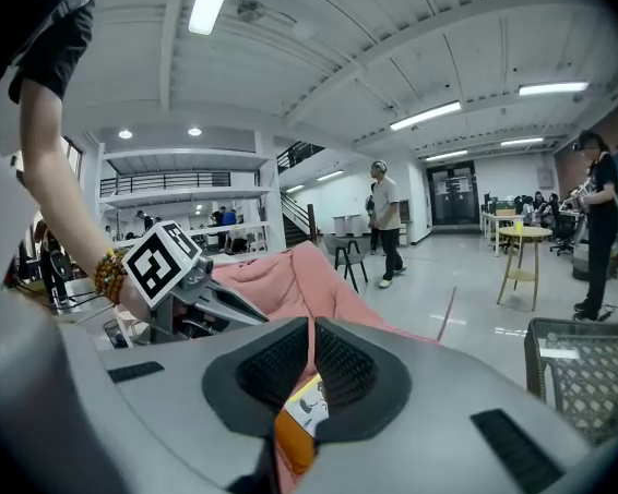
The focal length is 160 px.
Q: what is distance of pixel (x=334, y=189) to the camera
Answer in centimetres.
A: 574.6 centimetres
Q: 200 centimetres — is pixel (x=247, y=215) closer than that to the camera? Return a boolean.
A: False
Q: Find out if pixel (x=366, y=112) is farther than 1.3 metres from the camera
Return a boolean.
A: True
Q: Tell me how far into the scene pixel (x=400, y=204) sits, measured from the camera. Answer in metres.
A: 4.218 metres
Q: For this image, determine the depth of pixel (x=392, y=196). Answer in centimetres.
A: 194.6 centimetres
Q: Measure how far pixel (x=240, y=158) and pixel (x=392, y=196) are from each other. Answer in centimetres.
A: 198.7 centimetres
